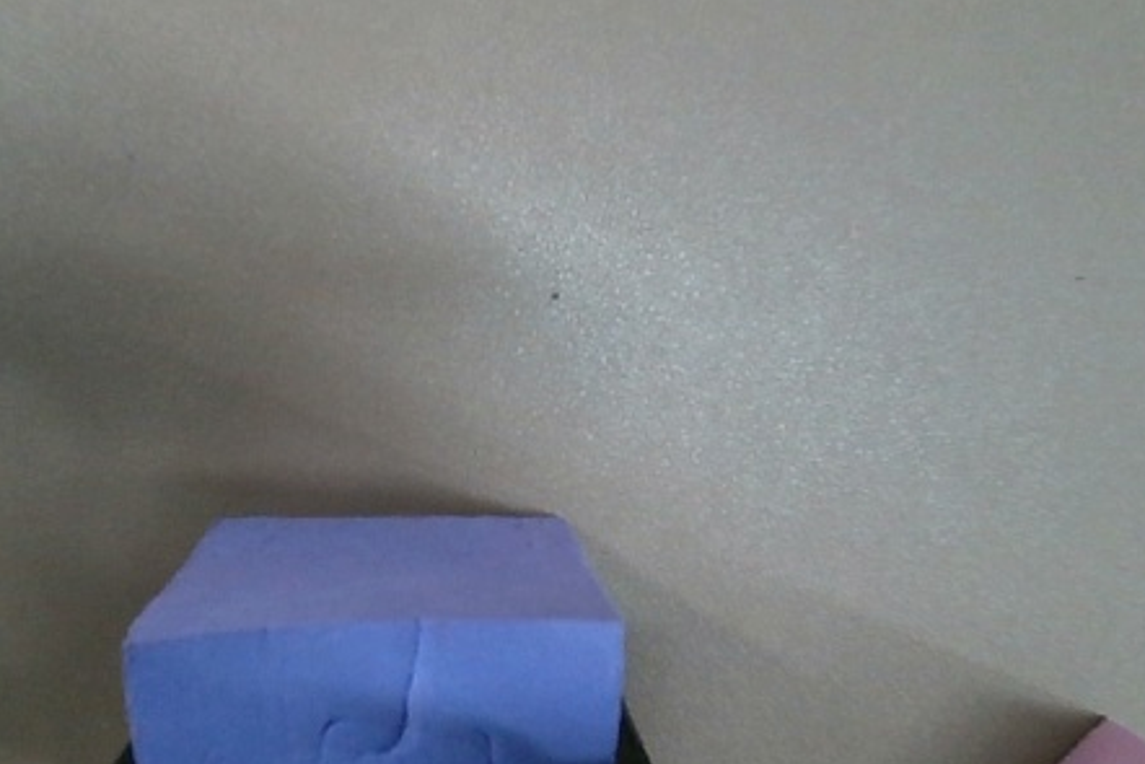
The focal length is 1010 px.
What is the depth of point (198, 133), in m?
0.170
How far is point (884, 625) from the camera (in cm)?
18.0
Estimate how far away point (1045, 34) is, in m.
0.173
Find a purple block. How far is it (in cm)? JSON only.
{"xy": [376, 700], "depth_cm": 12.3}
